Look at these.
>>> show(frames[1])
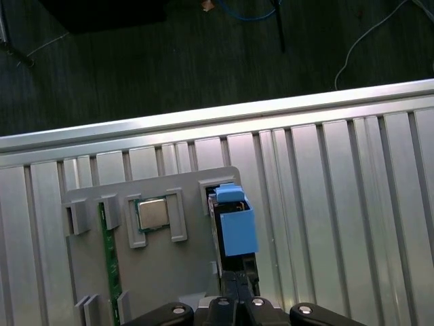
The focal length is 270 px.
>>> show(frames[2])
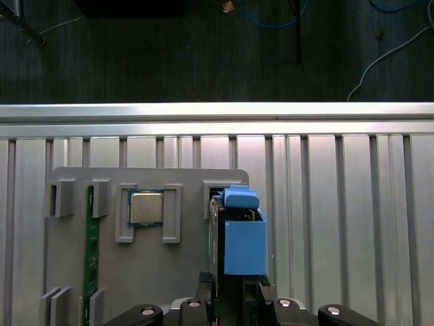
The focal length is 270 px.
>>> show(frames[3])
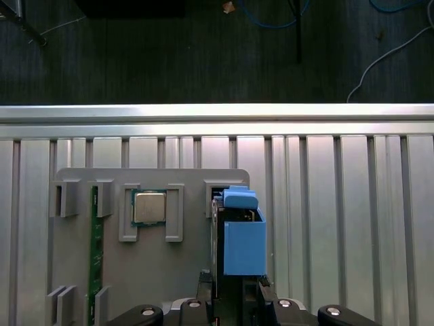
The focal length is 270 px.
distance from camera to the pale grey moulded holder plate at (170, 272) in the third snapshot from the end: 310 millimeters
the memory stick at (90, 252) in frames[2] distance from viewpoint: 259 millimeters
